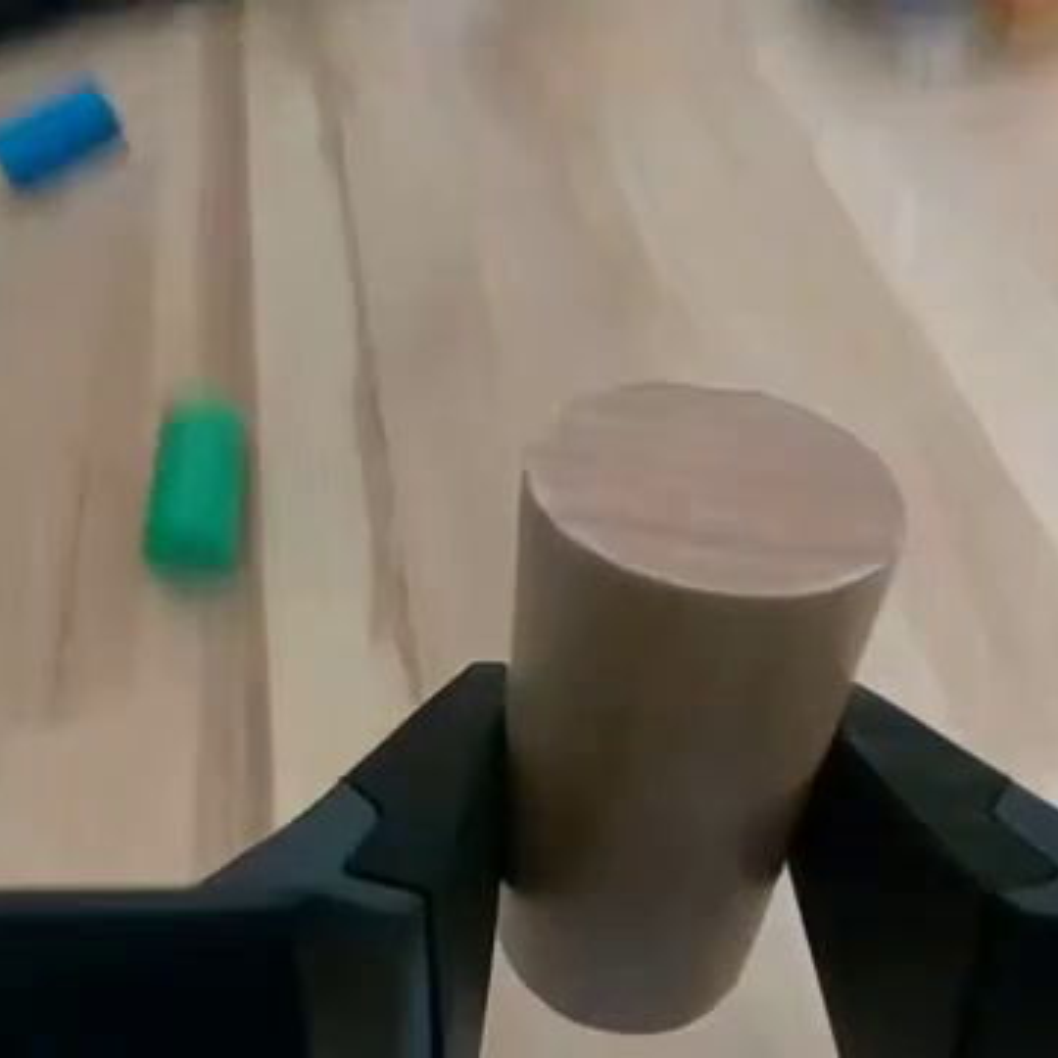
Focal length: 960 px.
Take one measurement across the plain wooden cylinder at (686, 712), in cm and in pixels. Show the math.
Real span ≈ 2.8 cm
Opposite edges: (507, 693), (834, 728)
Span in the image = √((834 - 507)² + (728 - 693)²) = 329 px
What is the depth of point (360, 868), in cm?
6.2
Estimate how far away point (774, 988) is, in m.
0.226
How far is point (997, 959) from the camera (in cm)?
6.1
